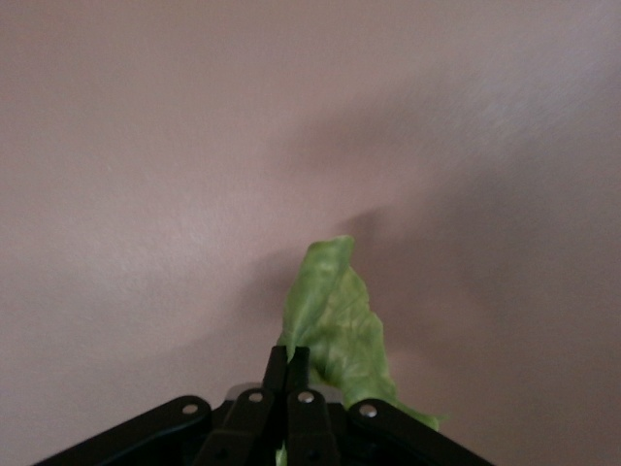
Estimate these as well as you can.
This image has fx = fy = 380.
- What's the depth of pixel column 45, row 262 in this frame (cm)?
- 24.2 cm
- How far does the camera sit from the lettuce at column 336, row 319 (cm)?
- 16.3 cm
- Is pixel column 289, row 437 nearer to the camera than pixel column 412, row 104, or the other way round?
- Pixel column 289, row 437
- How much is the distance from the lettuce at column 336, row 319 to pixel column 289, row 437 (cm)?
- 7.2 cm
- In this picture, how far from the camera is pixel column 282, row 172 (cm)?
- 23.6 cm
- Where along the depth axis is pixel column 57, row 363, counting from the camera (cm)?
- 24.9 cm
